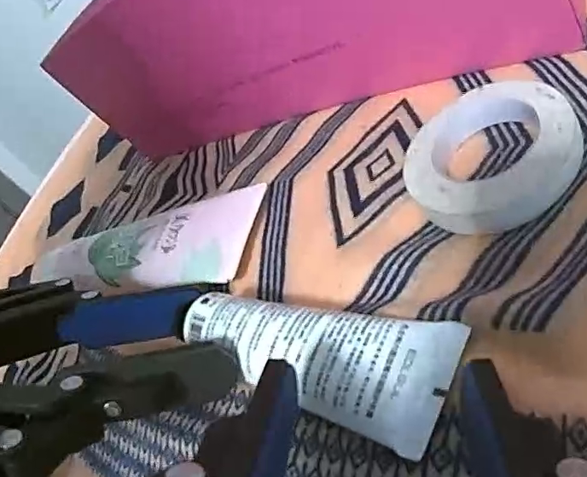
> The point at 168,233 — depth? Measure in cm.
23.0
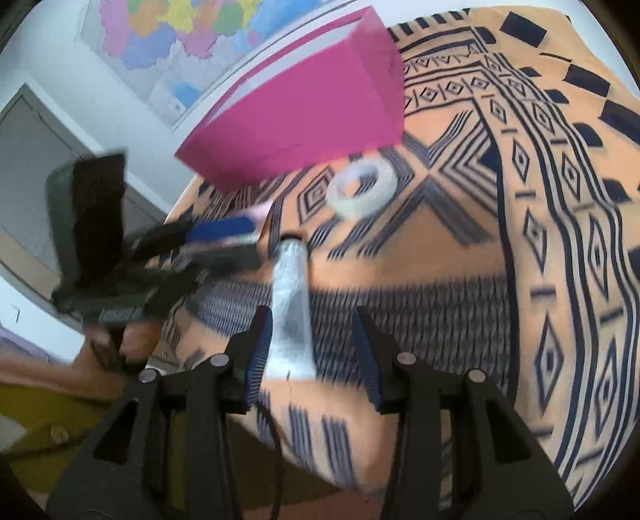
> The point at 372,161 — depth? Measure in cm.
18.6
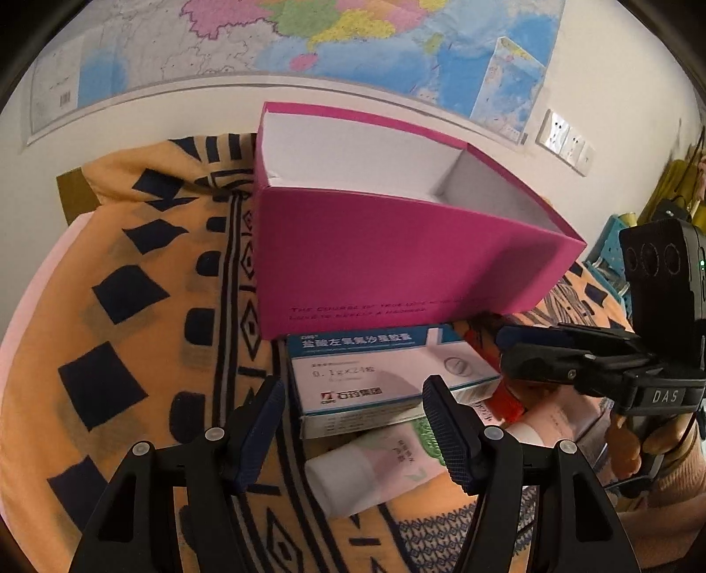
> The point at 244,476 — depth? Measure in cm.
6.0
